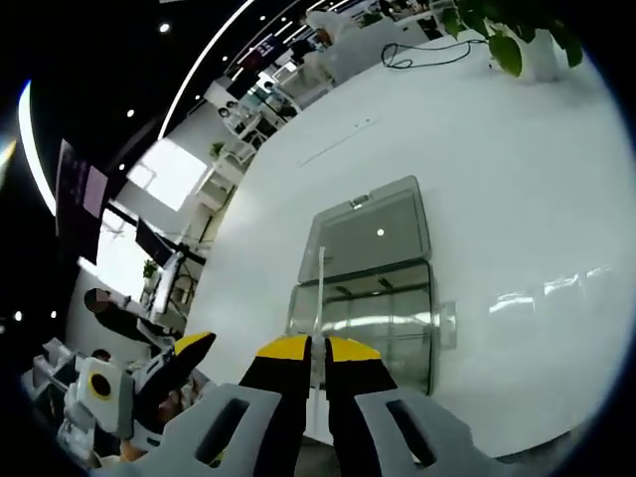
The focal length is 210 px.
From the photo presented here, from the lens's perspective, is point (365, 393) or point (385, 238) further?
point (385, 238)

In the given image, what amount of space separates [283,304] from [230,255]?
0.34 meters

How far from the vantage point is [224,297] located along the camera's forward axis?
1.569 feet

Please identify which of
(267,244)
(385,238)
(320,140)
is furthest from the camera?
(320,140)

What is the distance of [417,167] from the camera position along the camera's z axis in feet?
0.87

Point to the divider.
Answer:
(318, 299)

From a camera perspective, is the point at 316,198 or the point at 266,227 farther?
the point at 266,227

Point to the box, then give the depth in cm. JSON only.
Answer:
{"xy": [373, 313], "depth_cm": 21.1}

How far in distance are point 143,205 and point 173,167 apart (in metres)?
1.21

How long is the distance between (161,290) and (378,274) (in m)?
1.02

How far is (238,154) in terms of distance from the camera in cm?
320.1

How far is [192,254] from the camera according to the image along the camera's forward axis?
892 millimetres

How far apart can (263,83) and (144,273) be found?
12.238 feet

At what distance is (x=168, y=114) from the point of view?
3.42m

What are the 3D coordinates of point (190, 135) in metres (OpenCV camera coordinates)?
(-3.469, -2.898, 4.360)

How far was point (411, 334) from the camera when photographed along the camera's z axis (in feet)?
0.56

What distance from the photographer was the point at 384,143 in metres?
0.34

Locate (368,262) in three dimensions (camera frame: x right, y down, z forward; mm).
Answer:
(52, 21, 216)

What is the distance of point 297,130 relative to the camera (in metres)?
0.77
